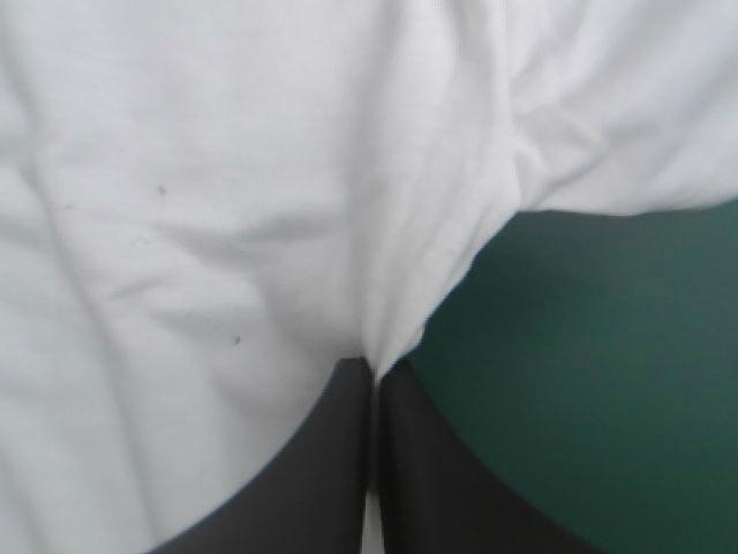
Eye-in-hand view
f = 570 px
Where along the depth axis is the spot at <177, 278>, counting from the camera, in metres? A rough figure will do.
0.14m
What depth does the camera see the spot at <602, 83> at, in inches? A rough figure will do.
5in
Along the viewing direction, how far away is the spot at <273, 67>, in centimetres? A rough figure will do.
13cm
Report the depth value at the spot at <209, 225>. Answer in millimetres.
139mm
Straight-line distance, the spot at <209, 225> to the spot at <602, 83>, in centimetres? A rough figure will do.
10cm
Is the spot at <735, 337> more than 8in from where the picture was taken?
nope
